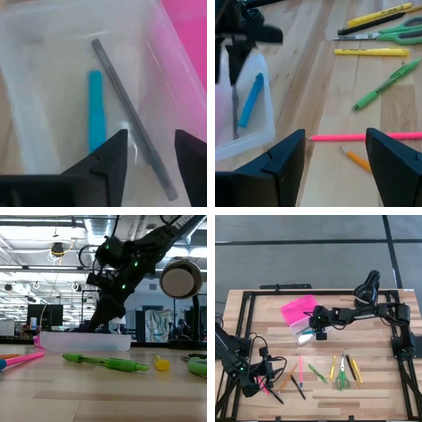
The camera depth at the grey pencil at 130,117 is 16.4 cm.
The camera depth at the surface at 51,28 is 16.0 cm.
The camera depth at the blue pen at 98,109 is 15.1 cm.
The camera depth at the surface at 115,102 is 16.8 cm.
